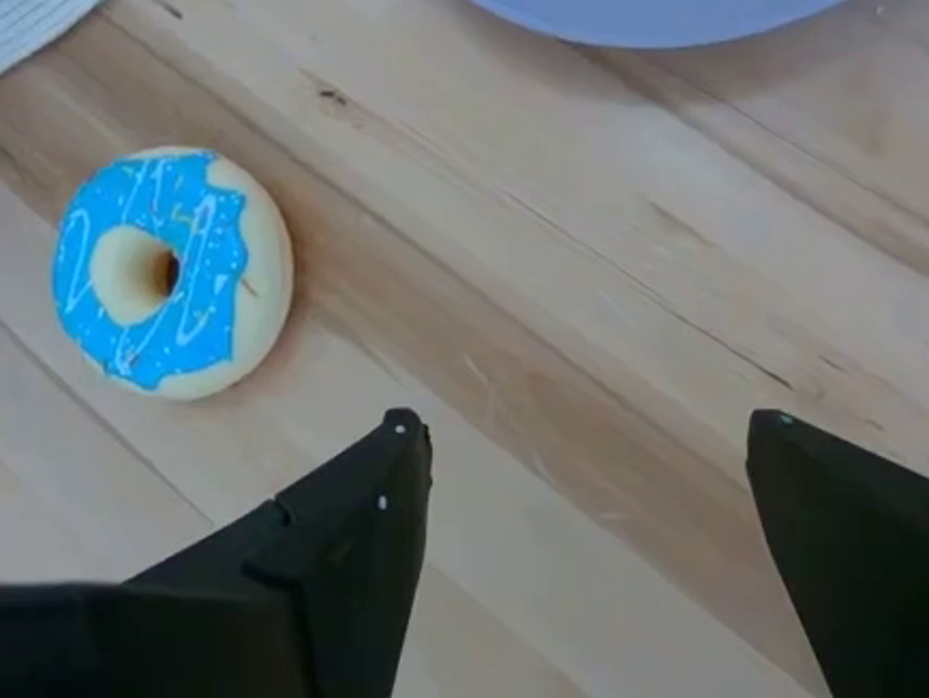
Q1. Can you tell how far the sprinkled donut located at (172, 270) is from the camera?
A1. 9.2 in.

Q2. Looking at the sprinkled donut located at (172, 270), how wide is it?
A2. 3.1 in.

